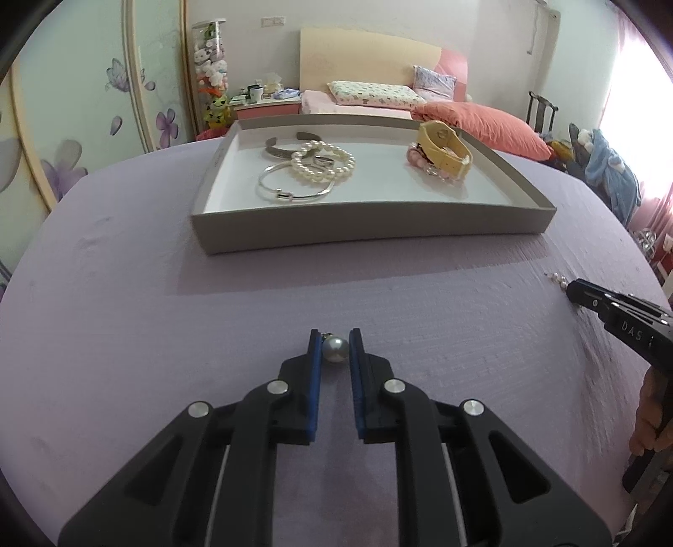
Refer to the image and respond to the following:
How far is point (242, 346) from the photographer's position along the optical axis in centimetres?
12.7

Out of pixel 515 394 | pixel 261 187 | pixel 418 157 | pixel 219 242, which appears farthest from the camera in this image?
pixel 418 157

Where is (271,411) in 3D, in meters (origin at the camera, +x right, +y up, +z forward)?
(-0.019, -0.039, 0.065)

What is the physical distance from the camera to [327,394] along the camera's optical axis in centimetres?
11.5

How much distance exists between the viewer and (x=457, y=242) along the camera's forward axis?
0.624 ft

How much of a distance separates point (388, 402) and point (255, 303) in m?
0.099

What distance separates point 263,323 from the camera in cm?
13.7

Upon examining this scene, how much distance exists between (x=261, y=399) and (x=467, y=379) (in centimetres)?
11.0

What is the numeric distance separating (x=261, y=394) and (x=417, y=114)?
1.642 metres

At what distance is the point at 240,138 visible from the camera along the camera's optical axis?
0.906 feet

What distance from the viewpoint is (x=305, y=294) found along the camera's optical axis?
15.1 cm

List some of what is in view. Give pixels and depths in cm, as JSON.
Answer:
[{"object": "grey tray", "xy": [358, 219], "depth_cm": 16.3}]

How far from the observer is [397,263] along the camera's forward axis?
17.1 cm

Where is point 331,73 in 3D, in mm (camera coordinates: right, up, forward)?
(-34, 1565, 1565)

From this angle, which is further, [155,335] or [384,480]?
[155,335]

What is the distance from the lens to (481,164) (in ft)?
0.962

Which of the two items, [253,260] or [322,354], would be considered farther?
[253,260]

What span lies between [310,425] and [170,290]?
0.441 feet
